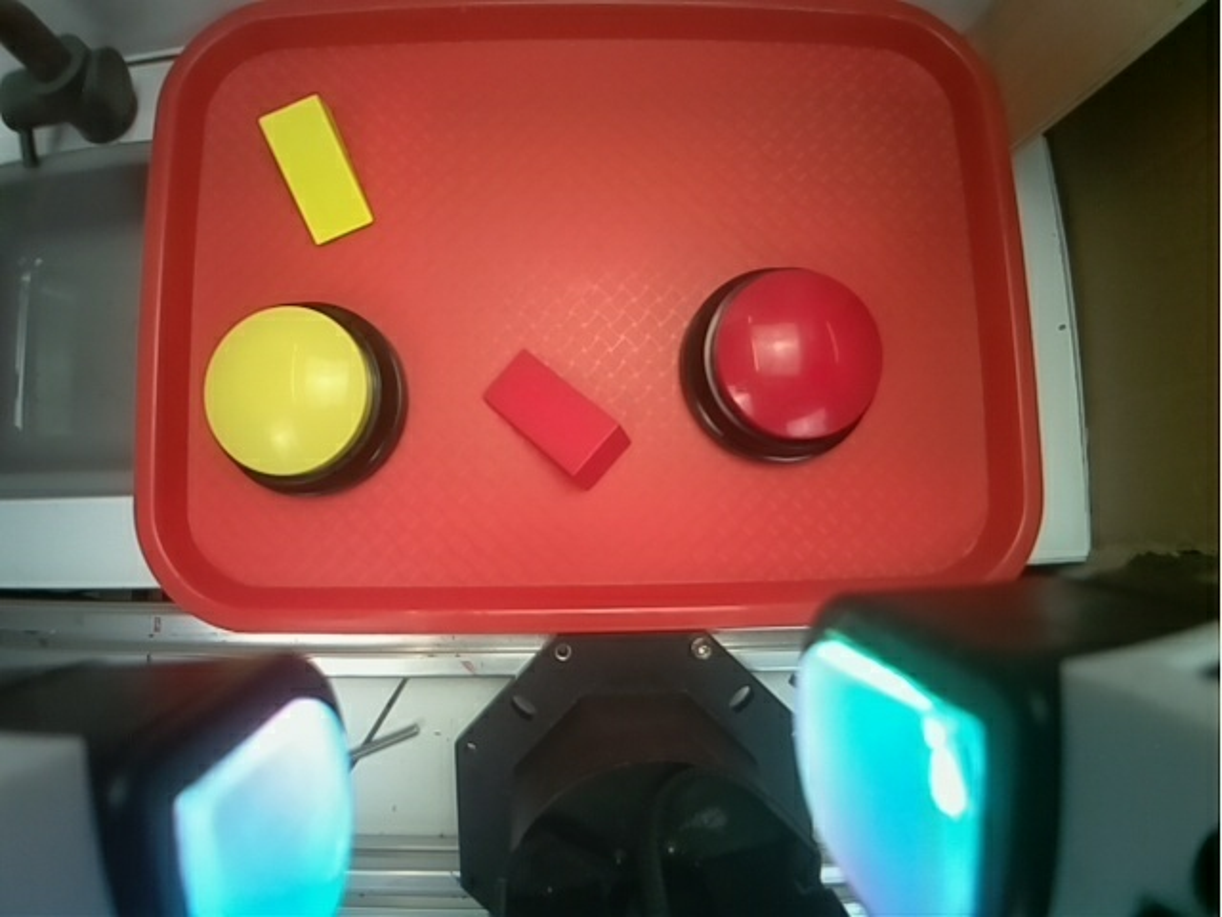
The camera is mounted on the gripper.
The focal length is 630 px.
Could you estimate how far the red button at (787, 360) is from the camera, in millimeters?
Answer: About 255 millimeters
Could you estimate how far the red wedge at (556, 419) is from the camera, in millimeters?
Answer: About 270 millimeters
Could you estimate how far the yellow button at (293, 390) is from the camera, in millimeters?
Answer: About 248 millimeters
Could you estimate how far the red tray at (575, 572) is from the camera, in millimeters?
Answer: About 283 millimeters
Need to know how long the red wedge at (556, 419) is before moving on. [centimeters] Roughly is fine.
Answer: About 6 centimeters
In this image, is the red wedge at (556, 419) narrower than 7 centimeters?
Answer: Yes
